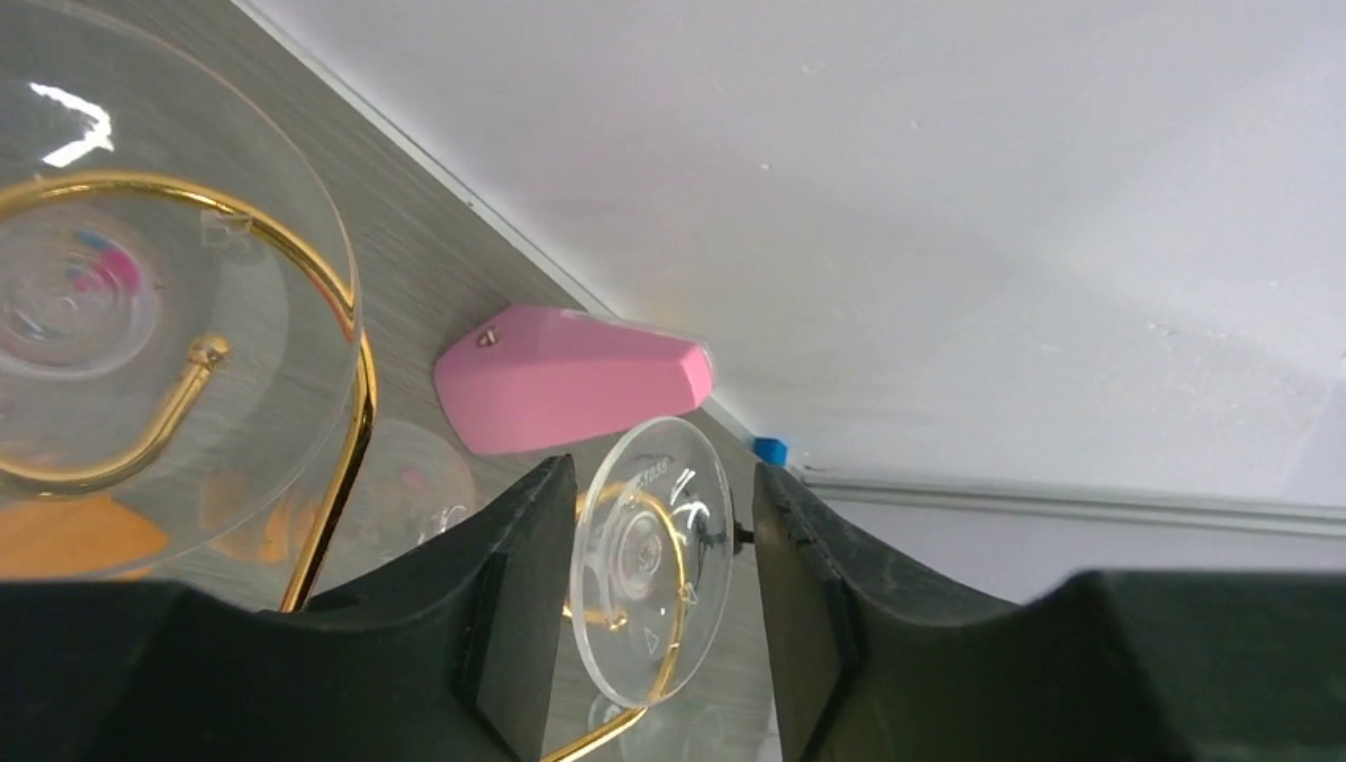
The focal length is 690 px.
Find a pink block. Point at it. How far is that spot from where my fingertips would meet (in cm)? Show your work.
Where the fingertips would meet: at (658, 467), depth ~ 14.9 cm
Pink block: at (553, 377), depth ~ 47.3 cm
Ahead = object depth - fingertip depth = 47.3 - 14.9 = 32.4 cm
Right of the fingertips ~ -7.9 cm
Down from the fingertips ~ -2.2 cm
Straight-line distance = sqrt(ahead**2 + right**2 + down**2) = sqrt(32.4**2 + (-7.9)**2 + (-2.2)**2) = 33.4 cm
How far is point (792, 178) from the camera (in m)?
0.47
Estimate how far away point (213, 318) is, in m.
0.10
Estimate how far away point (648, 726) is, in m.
0.73
